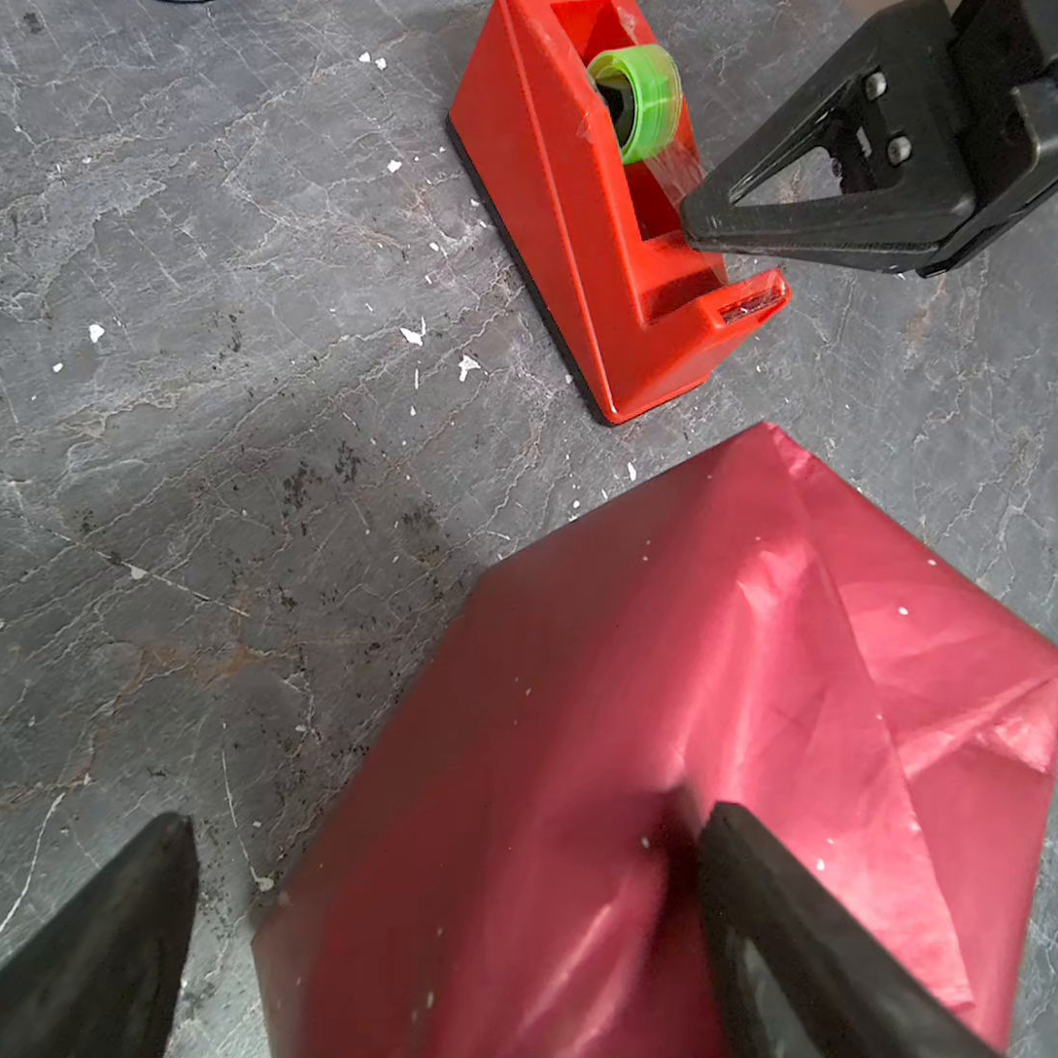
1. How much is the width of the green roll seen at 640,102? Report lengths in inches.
1.0in or so.
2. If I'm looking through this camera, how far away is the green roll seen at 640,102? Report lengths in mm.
It's about 230mm away.
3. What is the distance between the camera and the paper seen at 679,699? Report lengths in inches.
The depth is 3.8in.
